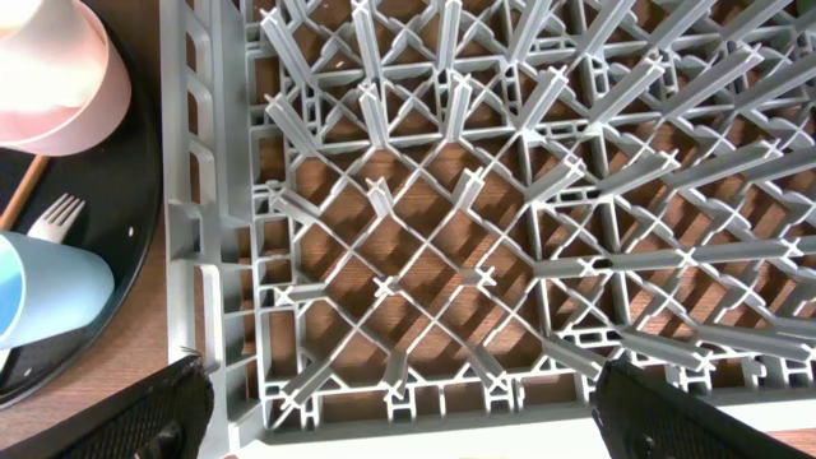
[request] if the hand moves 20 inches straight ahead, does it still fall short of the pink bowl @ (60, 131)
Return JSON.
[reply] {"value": false}
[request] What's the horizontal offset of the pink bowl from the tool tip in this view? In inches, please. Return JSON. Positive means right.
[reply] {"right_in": -9.0}
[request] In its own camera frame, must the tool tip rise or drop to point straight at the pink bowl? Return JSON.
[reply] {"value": "up"}
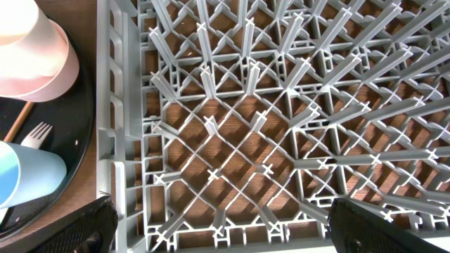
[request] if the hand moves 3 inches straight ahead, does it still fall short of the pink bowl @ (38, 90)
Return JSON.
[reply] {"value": true}
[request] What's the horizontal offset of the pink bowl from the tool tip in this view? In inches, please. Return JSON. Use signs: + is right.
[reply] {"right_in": -9.0}
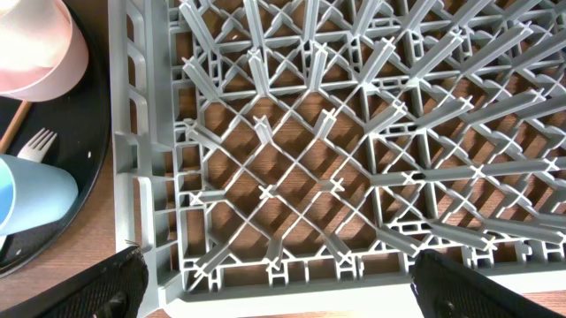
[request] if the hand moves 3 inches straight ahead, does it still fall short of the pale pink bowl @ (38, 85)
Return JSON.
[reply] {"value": true}
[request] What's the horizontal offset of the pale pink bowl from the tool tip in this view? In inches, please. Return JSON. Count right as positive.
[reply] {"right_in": -9.0}
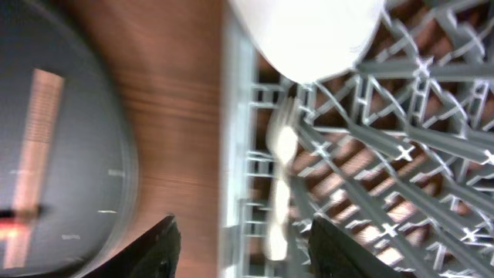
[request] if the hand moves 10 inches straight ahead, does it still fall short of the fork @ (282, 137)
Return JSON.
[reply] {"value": false}
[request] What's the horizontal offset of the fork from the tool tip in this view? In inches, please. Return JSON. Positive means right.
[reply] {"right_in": 1.2}
